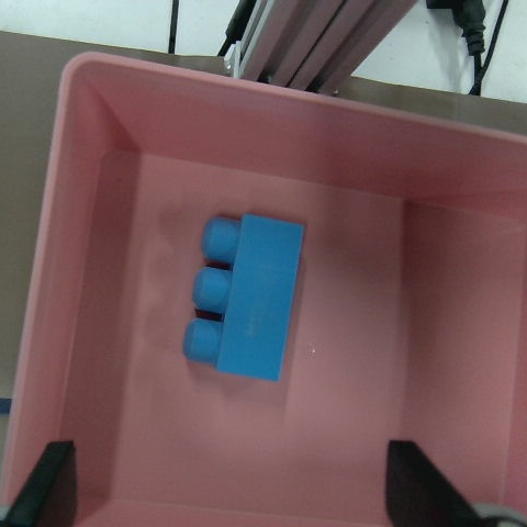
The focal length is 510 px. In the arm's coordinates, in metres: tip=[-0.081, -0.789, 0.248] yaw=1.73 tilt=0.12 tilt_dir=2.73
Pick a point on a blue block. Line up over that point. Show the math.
Blue block: at (251, 295)
Spot straight below the gripper: (199, 351)
Gap right in the picture ≈ 0.035 m
Gap up in the picture ≈ 0.036 m
Picture right, in the arm's axes = (cos(yaw), sin(yaw)) = (cos(1.73), sin(1.73)) = (-0.159, 0.987)
Picture up, in the arm's axes = (-sin(yaw), cos(yaw)) = (-0.987, -0.159)
Move = gap right × picture right + gap up × picture up = 0.035 × (-0.159, 0.987) + 0.036 × (-0.987, -0.159) = (-0.041, 0.029) m
New position = tip + move = (-0.081, -0.789) + (-0.041, 0.029) = (-0.122, -0.760) m
Distance to move = √((-0.041)² + 0.029²) = 0.050 m
Lined up already (within 0.02 m)? 0.050 ≥ 0.02, so no
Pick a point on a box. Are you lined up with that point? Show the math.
Box: at (415, 340)
Spot straight below the gripper: (199, 351)
Gap right in the picture ≈ 0.164 m
Gap up in the picture ≈ -0.004 m
Picture right, in the arm's axes = (cos(yaw), sin(yaw)) = (cos(1.73), sin(1.73)) = (-0.159, 0.987)
Picture up, in the arm's axes = (-sin(yaw), cos(yaw)) = (-0.987, -0.159)
Move = gap right × picture right + gap up × picture up = 0.164 × (-0.159, 0.987) + (-0.004) × (-0.987, -0.159) = (-0.022, 0.163) m
New position = tip + move = (-0.081, -0.789) + (-0.022, 0.163) = (-0.103, -0.626) m
Distance to move = √((-0.022)² + 0.163²) = 0.164 m
Lined up (within 0.02 m)? 0.164 ≥ 0.02, so no
